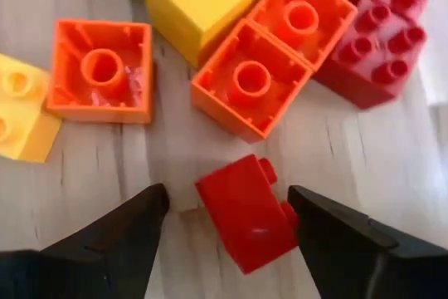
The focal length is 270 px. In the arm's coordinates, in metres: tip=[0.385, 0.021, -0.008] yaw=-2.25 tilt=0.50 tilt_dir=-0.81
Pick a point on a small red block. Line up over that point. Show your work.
Small red block: pixel (246, 211)
Where the gripper would land: (229, 195)
Error right in the picture ≈ 0.000 m
Error up in the picture ≈ -0.004 m
Picture right, in the arm's axes = (cos(yaw), sin(yaw)) = (cos(-2.25), sin(-2.25)) = (-0.628, -0.778)
Picture up, in the arm's axes = (-sin(yaw), cos(yaw)) = (0.778, -0.628)
Move = error right · picture right + error up · picture up = 0.000 · (-0.628, -0.778) + (-0.004) · (0.778, -0.628) = (-0.003, 0.003) m
Goal = tip + move = (0.385, 0.021) + (-0.003, 0.003) = (0.382, 0.024) m
Length of the move = √((-0.003)² + 0.003²) = 0.004 m
Lined up already (within 0.02 m)? 0.004 < 0.02, so yes
